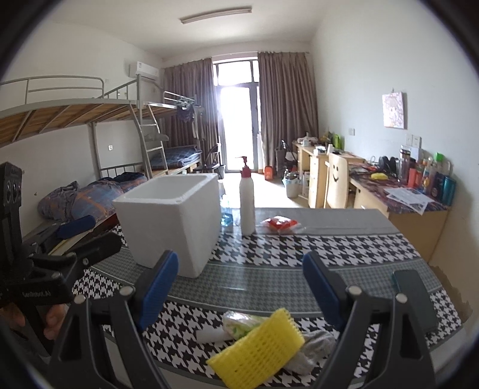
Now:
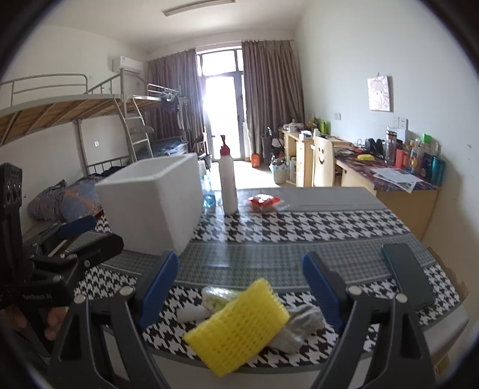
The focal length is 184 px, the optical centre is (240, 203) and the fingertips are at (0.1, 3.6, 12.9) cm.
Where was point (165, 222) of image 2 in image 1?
[186, 244]
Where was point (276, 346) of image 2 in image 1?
[290, 368]
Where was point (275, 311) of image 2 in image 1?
[293, 337]
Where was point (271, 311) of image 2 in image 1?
[289, 337]
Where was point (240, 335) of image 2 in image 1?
[260, 359]
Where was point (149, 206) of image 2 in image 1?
[170, 228]
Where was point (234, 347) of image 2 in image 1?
[254, 369]
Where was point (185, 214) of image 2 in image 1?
[204, 235]
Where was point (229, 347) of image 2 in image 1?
[250, 370]
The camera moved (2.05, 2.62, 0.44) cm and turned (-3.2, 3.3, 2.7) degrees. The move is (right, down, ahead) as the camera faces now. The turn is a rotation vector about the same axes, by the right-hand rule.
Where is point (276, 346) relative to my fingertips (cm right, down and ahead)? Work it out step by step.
Same point in image 1: (290, 368)
Lens distortion: too large to triangulate
Depth ≈ 15.5 cm
Right of the camera ≈ 4.0 cm
Down from the camera ≈ 15.8 cm
Offset = (right, down, depth) - fingertips = (4.0, 15.8, 15.5) - (0.1, 3.6, 12.9) = (3.9, 12.2, 2.6) cm
Would the fingertips close on that exact spot? no
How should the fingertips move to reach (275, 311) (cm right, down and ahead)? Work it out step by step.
Same point in image 1: (293, 337)
Lens distortion: too large to triangulate
Depth ≈ 17.4 cm
Right of the camera ≈ 3.9 cm
Down from the camera ≈ 11.9 cm
Offset = (right, down, depth) - fingertips = (3.9, 11.9, 17.4) - (0.1, 3.6, 12.9) = (3.8, 8.3, 4.5) cm
Would the fingertips close on that exact spot? no
